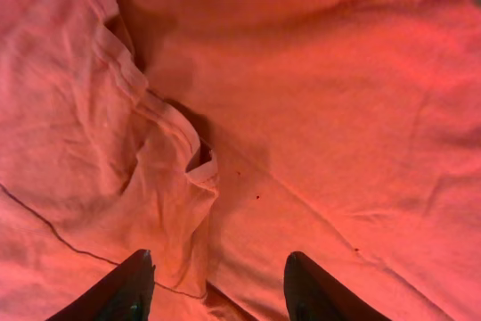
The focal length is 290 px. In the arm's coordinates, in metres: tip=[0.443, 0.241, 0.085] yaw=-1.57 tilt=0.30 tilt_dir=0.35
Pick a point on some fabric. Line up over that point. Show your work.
Fabric: pixel (340, 94)
Where the gripper would land: (234, 193)
Error right in the image ≈ 0.061 m
Error up in the image ≈ 0.062 m
Image right, in the arm's axes = (cos(yaw), sin(yaw)) = (cos(-1.57), sin(-1.57)) = (0.001, -1.000)
Image up, in the arm's axes = (-sin(yaw), cos(yaw)) = (1.000, 0.001)
Move = error right × image right + error up × image up = 0.061 × (0.001, -1.000) + 0.062 × (1.000, 0.001) = (0.062, -0.061) m
Target = tip + move = (0.443, 0.241) + (0.062, -0.061) = (0.505, 0.180) m
Distance to move = √(0.062² + (-0.061)²) = 0.087 m
Lined up before moving (within 0.02 m)? 0.087 ≥ 0.02, so no
